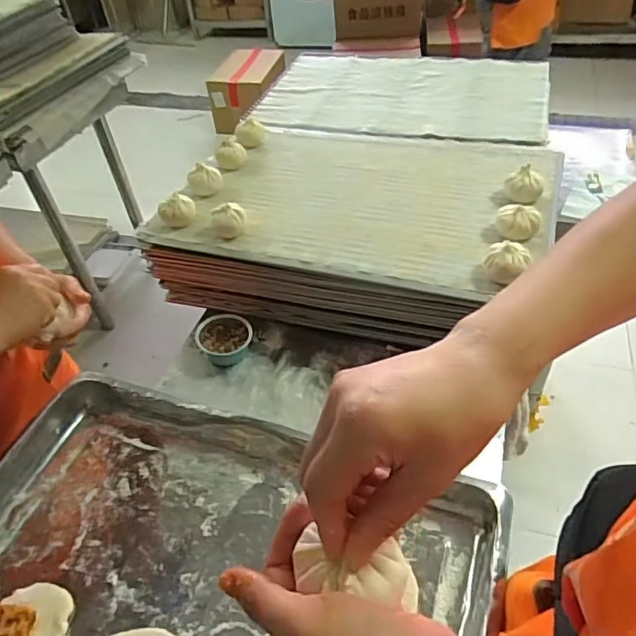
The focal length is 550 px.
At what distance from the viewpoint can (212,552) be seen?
23.99 inches

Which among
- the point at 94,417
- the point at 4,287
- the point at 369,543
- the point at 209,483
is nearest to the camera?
the point at 369,543

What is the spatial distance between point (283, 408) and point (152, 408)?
0.573 feet

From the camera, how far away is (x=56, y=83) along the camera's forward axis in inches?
56.14

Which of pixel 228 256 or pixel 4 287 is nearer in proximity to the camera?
pixel 4 287

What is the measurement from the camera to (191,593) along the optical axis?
58.0 cm

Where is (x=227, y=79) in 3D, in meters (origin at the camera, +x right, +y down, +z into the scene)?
(-0.435, -1.152, 2.634)

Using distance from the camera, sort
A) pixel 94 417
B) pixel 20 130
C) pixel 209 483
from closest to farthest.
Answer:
pixel 209 483 < pixel 94 417 < pixel 20 130

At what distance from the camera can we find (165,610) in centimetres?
56.9

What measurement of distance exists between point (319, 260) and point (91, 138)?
64.89 inches

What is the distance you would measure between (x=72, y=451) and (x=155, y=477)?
0.126m

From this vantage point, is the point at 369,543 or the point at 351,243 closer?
the point at 369,543

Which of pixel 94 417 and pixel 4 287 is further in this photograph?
pixel 94 417

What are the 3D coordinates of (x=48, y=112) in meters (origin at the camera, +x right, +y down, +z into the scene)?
(-0.696, -0.530, 1.406)

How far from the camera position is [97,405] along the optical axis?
0.738 m

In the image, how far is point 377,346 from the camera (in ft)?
2.669

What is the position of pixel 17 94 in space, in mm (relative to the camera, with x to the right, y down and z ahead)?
(-738, -550, 1340)

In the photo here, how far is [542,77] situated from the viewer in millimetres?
1135

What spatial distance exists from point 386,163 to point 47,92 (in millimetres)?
993

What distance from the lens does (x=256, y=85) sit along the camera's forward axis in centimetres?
270.4

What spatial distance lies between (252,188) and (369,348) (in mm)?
334

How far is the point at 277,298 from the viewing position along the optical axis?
83.4 cm

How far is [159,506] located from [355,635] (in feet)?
1.560
